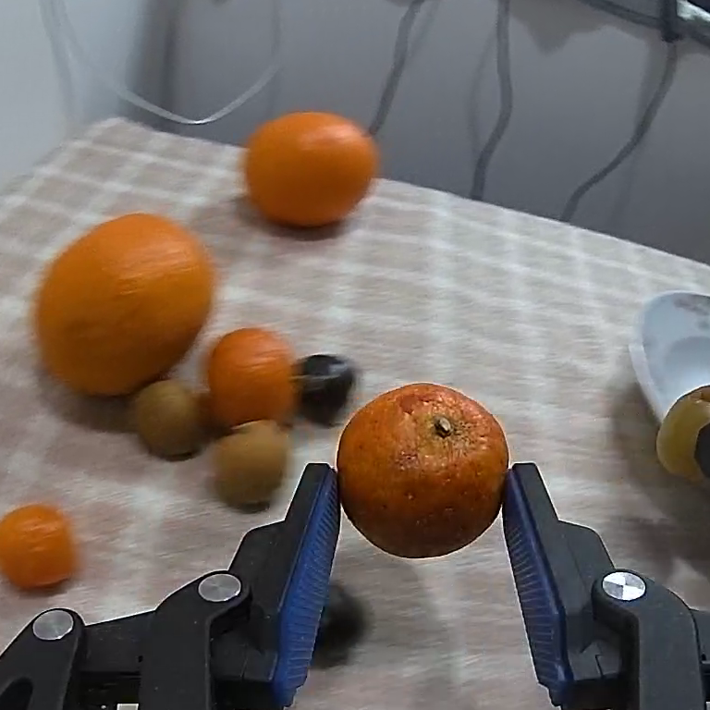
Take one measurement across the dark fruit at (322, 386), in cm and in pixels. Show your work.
True size ≈ 2.6 cm
Edges: (312, 420), (333, 355)
Apparent size = √((333 − 312)² + (420 − 355)²) = 68 px
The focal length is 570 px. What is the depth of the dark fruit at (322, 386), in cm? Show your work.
Distance from the camera = focal length × true size ÷ apparent size = 570 × 2.6 ÷ 68 = 21.8 cm
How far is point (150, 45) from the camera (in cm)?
43.2
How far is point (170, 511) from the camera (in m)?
0.16
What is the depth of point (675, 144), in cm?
54.3
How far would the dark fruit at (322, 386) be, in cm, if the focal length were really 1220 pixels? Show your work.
Distance from the camera = focal length × true size ÷ apparent size = 1220 × 2.6 ÷ 68 = 46.6 cm
